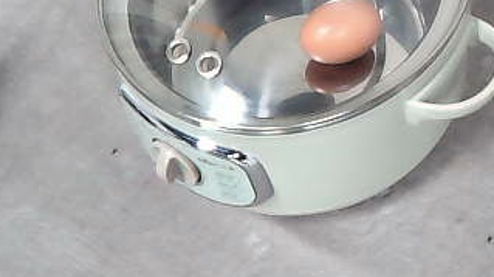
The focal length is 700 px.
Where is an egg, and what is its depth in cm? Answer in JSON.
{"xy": [339, 28], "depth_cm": 44.9}
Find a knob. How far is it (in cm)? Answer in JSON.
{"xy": [175, 167], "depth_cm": 45.2}
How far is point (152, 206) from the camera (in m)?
0.544
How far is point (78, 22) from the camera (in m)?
0.630
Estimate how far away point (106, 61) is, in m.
0.608
